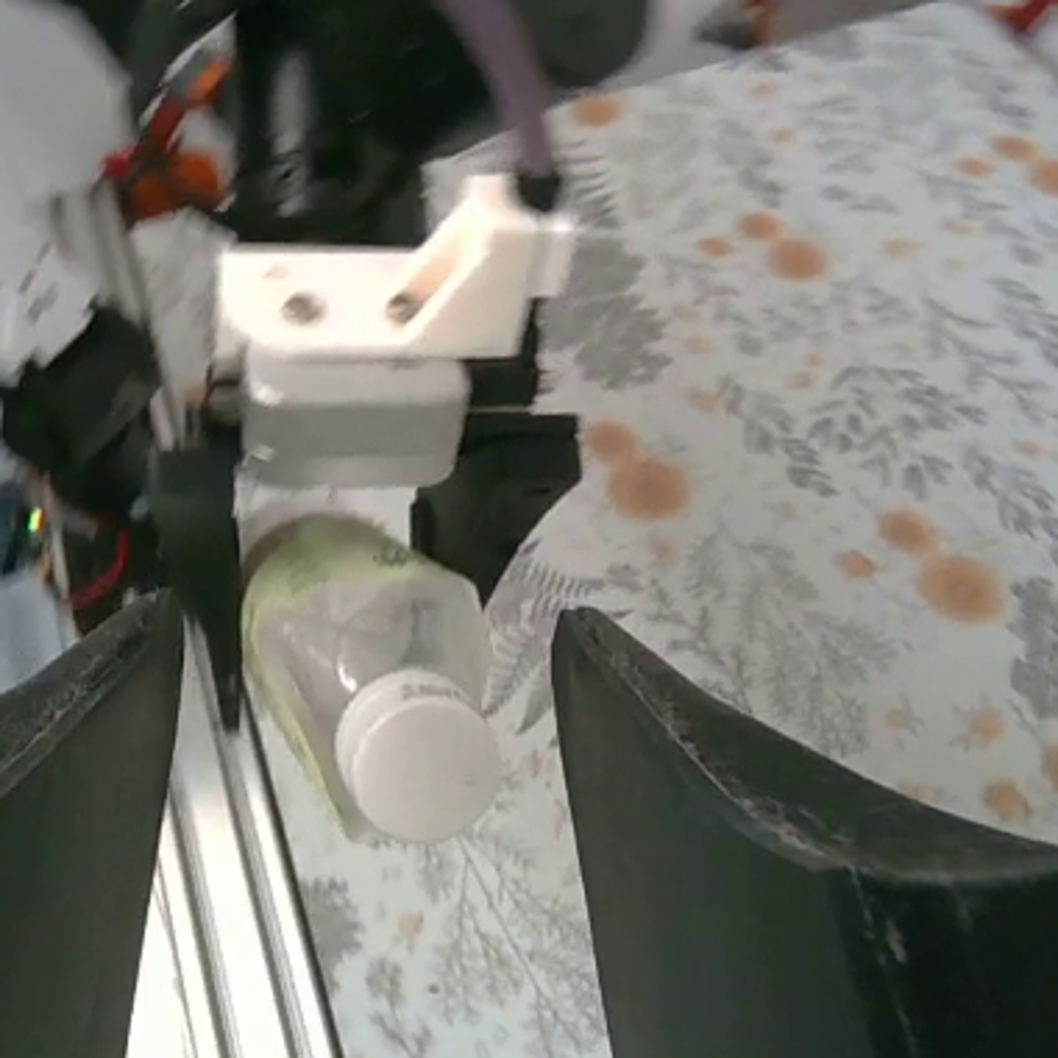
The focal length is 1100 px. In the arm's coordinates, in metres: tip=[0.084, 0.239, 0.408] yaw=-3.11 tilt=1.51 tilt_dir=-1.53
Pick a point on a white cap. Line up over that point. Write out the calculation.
White cap: pixel (419, 758)
Going straight down, the gripper lands at: (405, 821)
Gap right in the image ≈ 0.003 m
Gap up in the image ≈ 0.009 m
Image right, in the arm's axes = (cos(yaw), sin(yaw)) = (cos(-3.11), sin(-3.11)) = (-1.000, -0.032)
Image up, in the arm's axes = (-sin(yaw), cos(yaw)) = (0.032, -1.000)
Move = gap right × image right + gap up × image up = 0.003 × (-1.000, -0.032) + 0.009 × (0.032, -1.000) = (-0.003, -0.009) m
Target = tip + move = (0.084, 0.239) + (-0.003, -0.009) = (0.081, 0.230) m
Length of the move = √((-0.003)² + (-0.009)²) = 0.009 m
Lined up to begin with (within 0.02 m)? 0.009 < 0.02, so yes
